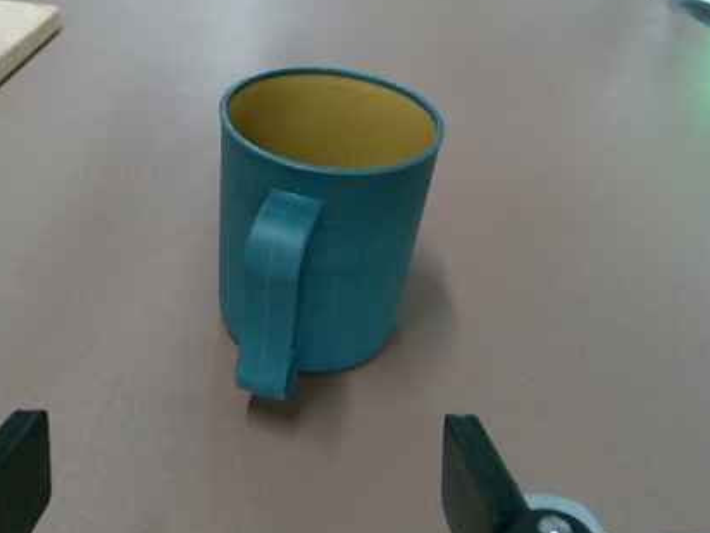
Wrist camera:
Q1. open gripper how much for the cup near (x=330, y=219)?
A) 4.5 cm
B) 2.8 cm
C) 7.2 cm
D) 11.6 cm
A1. C

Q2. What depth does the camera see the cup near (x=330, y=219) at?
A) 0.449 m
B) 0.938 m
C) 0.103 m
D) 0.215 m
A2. D

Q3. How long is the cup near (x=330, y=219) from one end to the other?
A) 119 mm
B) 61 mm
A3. A

